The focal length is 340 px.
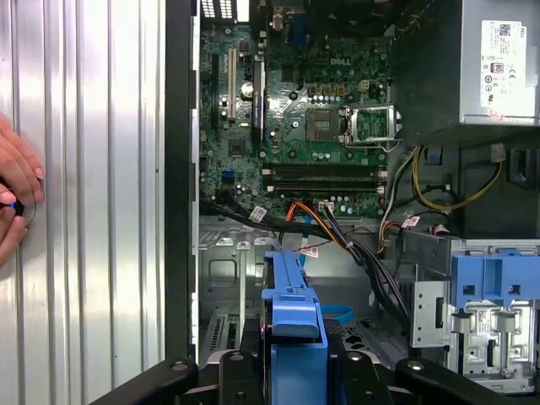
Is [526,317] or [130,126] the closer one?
[526,317]

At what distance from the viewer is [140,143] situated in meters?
0.439

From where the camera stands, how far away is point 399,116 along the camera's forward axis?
40.9 cm

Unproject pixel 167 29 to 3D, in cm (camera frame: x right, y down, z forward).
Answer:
(-8.0, -14.1, 26.5)

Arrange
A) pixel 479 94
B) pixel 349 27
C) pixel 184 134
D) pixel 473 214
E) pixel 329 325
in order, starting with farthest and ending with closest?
pixel 473 214
pixel 349 27
pixel 479 94
pixel 184 134
pixel 329 325

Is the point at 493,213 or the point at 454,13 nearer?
the point at 454,13

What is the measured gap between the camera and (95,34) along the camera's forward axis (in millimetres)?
432

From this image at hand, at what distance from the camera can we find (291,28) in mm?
409

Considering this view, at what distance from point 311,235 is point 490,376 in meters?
0.218

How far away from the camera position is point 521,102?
302 millimetres

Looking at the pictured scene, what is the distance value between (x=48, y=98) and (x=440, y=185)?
20.96 inches

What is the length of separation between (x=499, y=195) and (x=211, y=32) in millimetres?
393

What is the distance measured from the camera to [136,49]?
0.436m

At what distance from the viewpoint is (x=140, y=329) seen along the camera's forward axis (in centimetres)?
44.6

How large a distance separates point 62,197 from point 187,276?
26.8 centimetres

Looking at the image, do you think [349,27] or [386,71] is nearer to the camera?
[349,27]

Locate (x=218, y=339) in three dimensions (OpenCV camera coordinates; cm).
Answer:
(-5.4, 14.5, 36.4)

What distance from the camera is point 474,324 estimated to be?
30.3 centimetres

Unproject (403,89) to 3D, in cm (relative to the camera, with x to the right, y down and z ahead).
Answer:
(16.7, -14.4, 40.9)

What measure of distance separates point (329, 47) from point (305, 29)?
0.065 metres

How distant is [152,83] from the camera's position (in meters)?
0.438

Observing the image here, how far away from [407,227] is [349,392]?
315 mm

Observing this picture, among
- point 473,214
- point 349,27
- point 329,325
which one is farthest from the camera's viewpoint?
point 473,214
